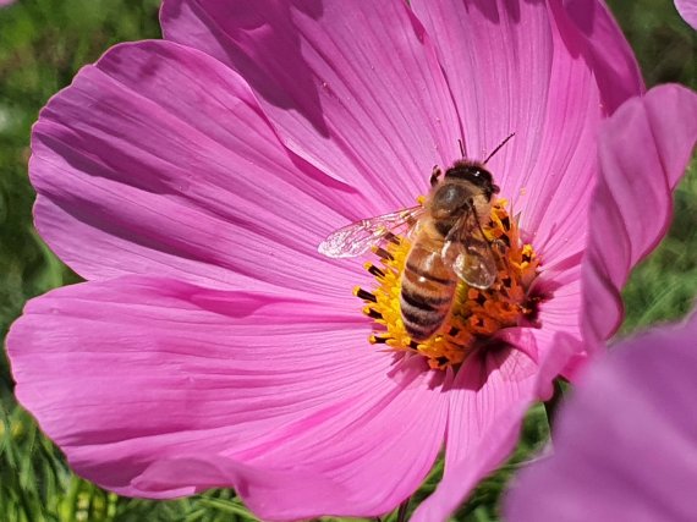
From the viewpoint of this photo, the honey bee is 121 mm away.
The pink petal at (224, 394) sits 117 mm from the camera.
The camera is separated from the point at (646, 128) by 91 mm.
Relative to the camera, the point at (318, 283) sits at a depth of 130 mm.
